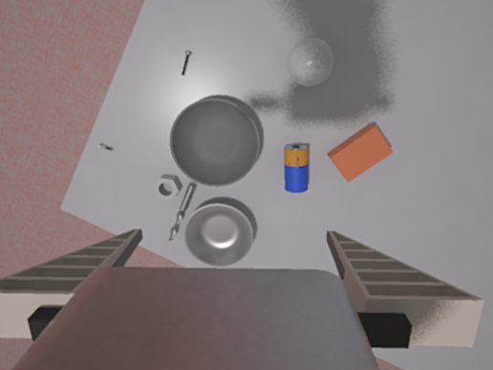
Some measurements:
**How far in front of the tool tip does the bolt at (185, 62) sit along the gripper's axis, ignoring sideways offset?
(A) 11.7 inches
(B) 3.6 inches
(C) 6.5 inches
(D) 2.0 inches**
A

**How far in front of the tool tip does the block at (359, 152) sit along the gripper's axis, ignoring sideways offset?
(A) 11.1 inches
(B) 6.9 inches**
A

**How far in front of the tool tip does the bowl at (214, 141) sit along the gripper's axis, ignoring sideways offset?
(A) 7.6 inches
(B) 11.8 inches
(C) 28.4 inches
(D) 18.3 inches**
B

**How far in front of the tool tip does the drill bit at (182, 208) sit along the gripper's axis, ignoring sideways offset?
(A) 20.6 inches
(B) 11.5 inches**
B

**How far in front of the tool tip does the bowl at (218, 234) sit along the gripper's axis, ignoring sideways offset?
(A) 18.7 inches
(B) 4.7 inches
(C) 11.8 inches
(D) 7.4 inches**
C

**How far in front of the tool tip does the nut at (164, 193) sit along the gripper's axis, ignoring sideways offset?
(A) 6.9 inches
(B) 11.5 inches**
B

